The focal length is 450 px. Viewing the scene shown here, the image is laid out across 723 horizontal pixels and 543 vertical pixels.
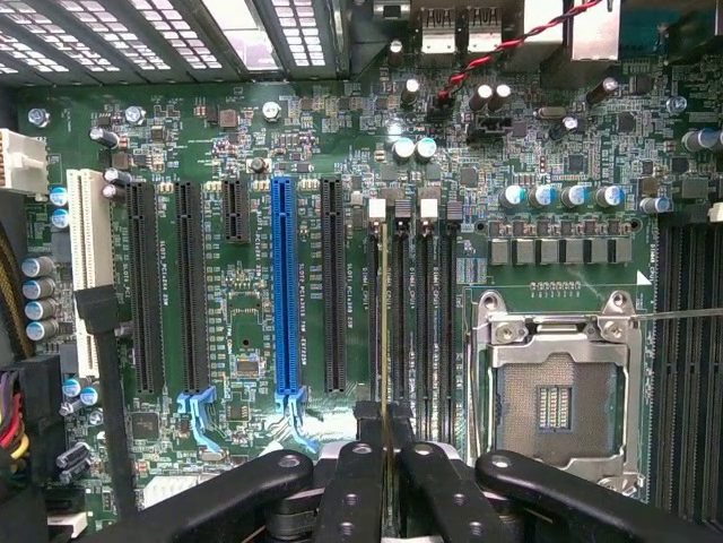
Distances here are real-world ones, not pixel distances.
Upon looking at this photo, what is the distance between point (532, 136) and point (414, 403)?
125mm

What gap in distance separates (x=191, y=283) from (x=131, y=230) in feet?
0.108

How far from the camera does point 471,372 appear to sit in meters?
0.194

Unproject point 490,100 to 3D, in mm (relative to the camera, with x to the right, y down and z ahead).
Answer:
(53, -72, 180)

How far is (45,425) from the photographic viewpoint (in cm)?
18.3

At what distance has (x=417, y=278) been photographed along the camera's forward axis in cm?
19.1

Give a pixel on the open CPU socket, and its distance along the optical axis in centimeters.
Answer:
(554, 390), 19.3 centimeters

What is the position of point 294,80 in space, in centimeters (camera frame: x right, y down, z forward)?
(-2.8, -8.3, 18.8)

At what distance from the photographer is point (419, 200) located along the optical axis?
183mm

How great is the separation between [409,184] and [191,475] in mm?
162

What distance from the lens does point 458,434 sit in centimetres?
19.6

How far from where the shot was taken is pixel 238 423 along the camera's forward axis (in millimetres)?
199

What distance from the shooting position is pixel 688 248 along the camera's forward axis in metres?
0.187

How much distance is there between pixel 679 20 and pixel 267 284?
0.199 metres

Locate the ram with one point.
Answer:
[385,328]

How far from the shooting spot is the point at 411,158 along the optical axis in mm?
189
